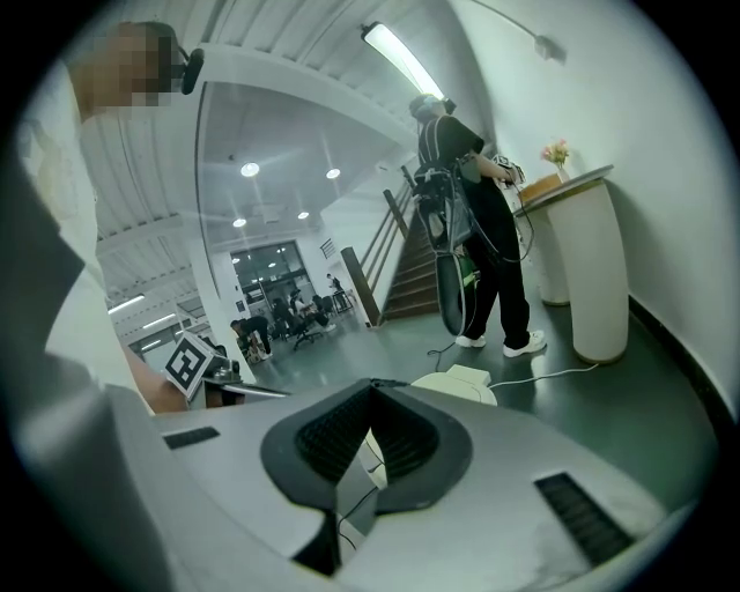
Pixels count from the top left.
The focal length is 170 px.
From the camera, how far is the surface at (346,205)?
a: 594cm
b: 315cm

b

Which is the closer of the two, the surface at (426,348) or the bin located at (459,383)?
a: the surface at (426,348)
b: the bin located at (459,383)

b

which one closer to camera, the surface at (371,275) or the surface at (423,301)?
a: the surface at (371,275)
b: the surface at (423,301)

b

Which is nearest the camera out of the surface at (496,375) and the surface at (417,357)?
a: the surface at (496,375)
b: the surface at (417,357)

a

